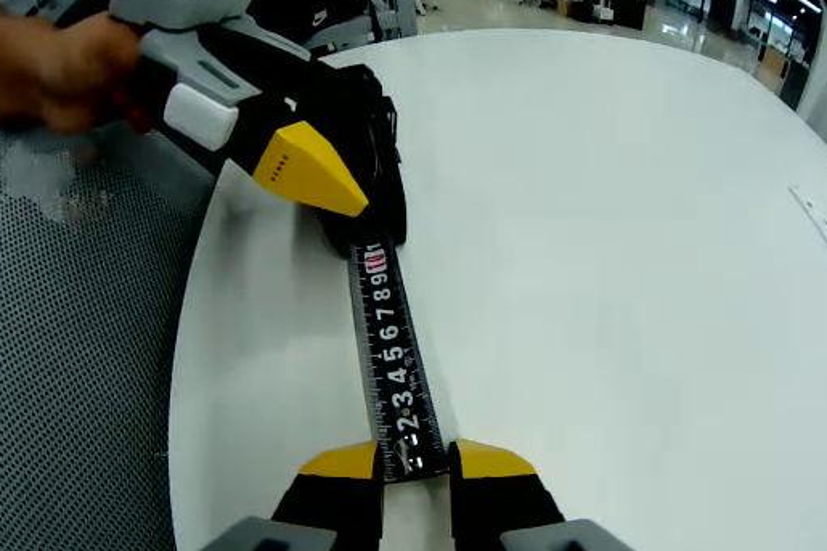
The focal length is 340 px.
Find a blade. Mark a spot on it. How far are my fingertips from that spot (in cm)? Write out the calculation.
Where the fingertips would meet: at (429, 438), depth ~ 12.5 cm
Blade: at (391, 360), depth ~ 13.1 cm
Forward = object depth - fingertip depth = 13.1 - 12.5 = 0.6 cm
Right of the fingertips ~ -1.5 cm
Down from the fingertips ~ -3.2 cm
Total distance = sqrt(forward**2 + right**2 + down**2) = sqrt(0.6**2 + (-1.5)**2 + (-3.2)**2) = 3.6 cm
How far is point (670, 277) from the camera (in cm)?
15.6
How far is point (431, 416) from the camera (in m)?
0.119
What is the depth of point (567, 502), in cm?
10.6
